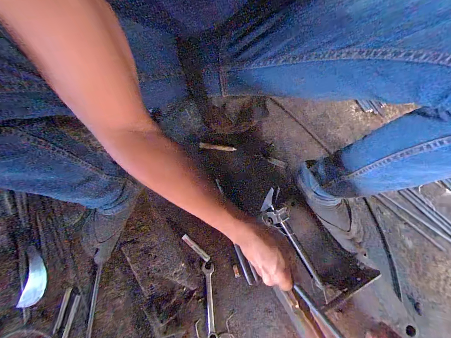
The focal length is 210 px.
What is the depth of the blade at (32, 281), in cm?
56.8
